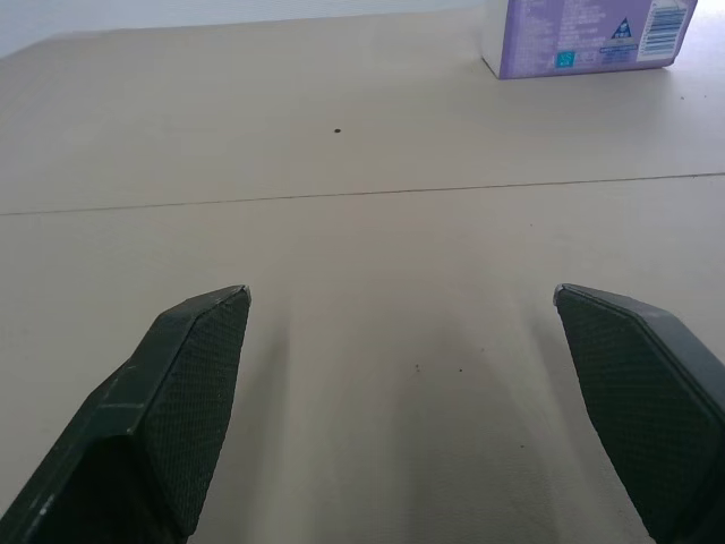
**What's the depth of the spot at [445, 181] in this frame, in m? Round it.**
0.19 m.

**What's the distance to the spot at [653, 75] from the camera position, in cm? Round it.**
29 cm.

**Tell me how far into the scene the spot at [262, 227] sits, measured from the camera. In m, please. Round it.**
0.17 m.

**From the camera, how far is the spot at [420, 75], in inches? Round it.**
12 in.

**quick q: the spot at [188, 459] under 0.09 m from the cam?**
Yes.

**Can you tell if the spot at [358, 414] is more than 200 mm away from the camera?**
No.

